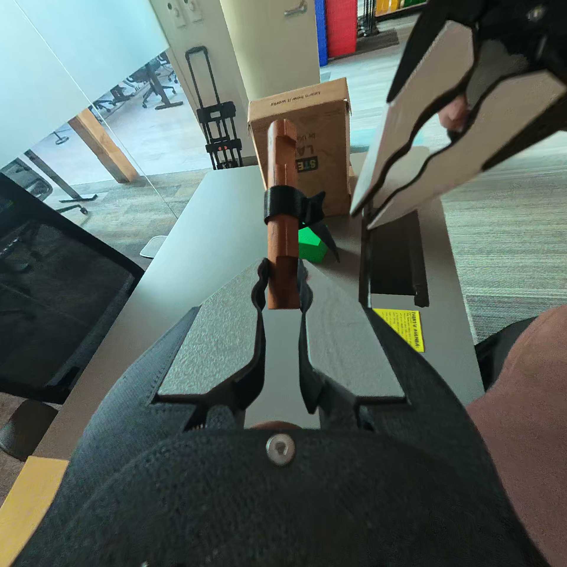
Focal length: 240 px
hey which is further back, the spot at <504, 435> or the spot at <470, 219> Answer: the spot at <470, 219>
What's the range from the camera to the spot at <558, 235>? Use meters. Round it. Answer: 1.2 m
